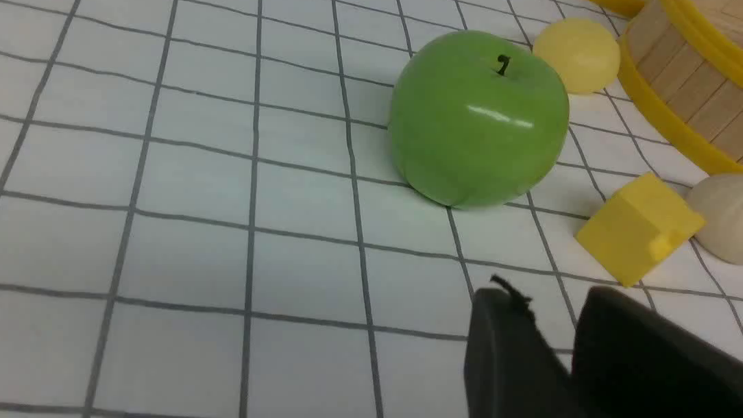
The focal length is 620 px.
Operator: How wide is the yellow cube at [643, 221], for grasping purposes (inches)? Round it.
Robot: Close to 2 inches.
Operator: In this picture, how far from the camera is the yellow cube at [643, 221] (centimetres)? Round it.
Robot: The depth is 27 centimetres.
